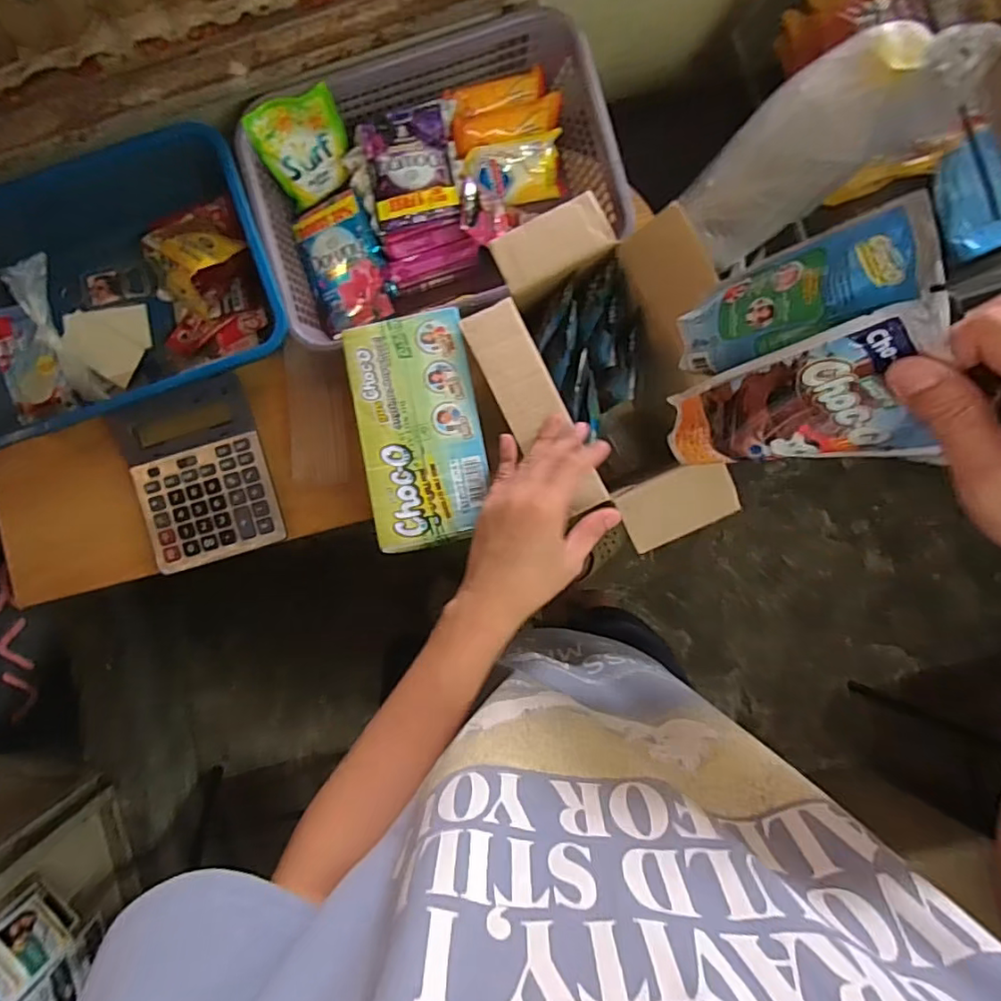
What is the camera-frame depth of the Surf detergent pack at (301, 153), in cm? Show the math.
Opposite edges: (269, 97), (328, 197)
Physical span parallel to the image plane ≈ 11.8 cm
Span in the image = √((328 - 269)² + (197 - 97)²) = 116 px
Focal length ≈ 570 px
Depth = focal length · physical span / span in the image = 570 · 11.8 / 116 = 58.0 cm
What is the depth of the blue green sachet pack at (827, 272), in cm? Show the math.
Opposite edges: (683, 350), (938, 234)
Physical span parallel to the image plane ≈ 14.2 cm
Span in the image = √((938 - 683)² + (350 - 234)²) = 280 px
Depth = focal length · physical span / span in the image = 570 · 14.2 / 280 = 28.9 cm
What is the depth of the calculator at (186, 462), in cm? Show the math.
Opposite edges: (173, 390), (229, 557)
Physical span parallel to the image plane ≈ 19.4 cm
Span in the image = √((229 - 173)² + (557 - 390)²) = 176 px
Depth = focal length · physical span / span in the image = 570 · 19.4 / 176 = 62.8 cm
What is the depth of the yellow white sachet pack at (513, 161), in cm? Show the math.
Opposite edges: (461, 174), (559, 152)
Physical span parallel to the image plane ≈ 10.5 cm
Span in the image = √((559 - 461)² + (174 - 152)²) = 100 px
Depth = focal length · physical span / span in the image = 570 · 10.5 / 100 = 59.9 cm
